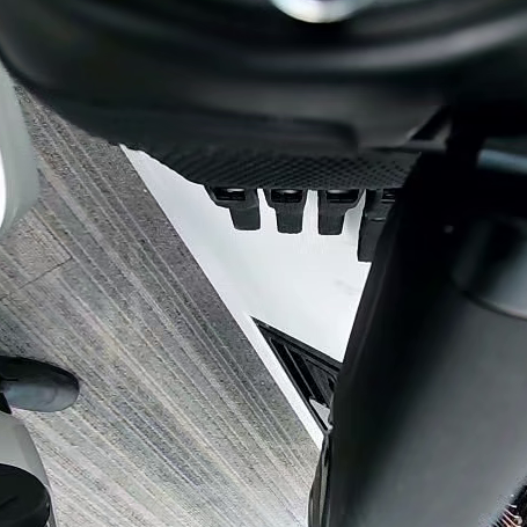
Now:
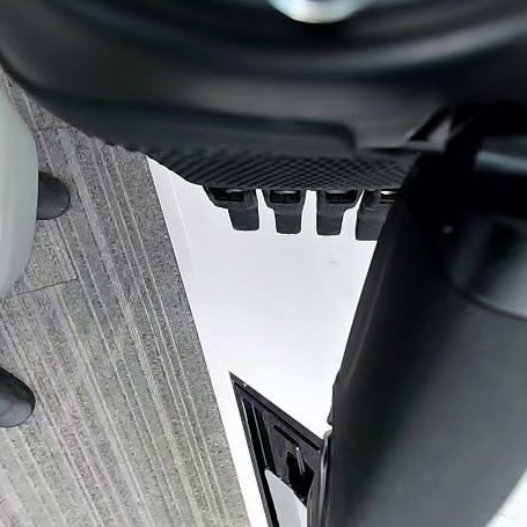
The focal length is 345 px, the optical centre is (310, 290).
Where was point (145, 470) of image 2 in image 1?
[203, 419]
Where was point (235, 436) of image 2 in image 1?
[278, 373]
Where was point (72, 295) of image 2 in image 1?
[73, 276]
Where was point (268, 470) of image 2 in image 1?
[313, 400]
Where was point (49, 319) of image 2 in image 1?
[60, 304]
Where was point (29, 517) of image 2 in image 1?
[111, 479]
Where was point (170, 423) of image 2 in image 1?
[213, 373]
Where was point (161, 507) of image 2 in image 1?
[228, 446]
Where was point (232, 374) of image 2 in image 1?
[253, 317]
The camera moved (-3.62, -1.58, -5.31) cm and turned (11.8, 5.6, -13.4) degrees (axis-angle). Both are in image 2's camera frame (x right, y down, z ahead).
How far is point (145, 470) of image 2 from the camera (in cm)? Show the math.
Match in image 1: (203, 419)
Lens distortion: small
With the camera's turn undone = (203, 419) rotated by (-11.8, -5.6, 13.4) degrees = (111, 477)
Disparity in x = 111 - 145 = -34 px
Pixels from centre = 111 - 310 = -199 px
Depth = (focal length * move right - pixels from centre * move ahead) / disparity = (345 * (-3.62) - (-199) * (-5.31)) / (-34) = (-1248.9 - 1056.69) / (-34) = -2305.59 / (-34) = 67.8 cm
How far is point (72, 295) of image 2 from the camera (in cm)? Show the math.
Match in image 1: (73, 276)
Lens distortion: small
With the camera's turn undone = (73, 276) rotated by (-11.8, -5.6, 13.4) degrees = (23, 285)
Disparity in x = 23 - 72 = -49 px
Pixels from centre = 23 - 310 = -287 px
Depth = (focal length * move right - pixels from centre * move ahead) / disparity = (345 * (-3.62) - (-287) * (-5.31)) / (-49) = (-1248.9 - 1523.97) / (-49) = -2772.87 / (-49) = 56.6 cm
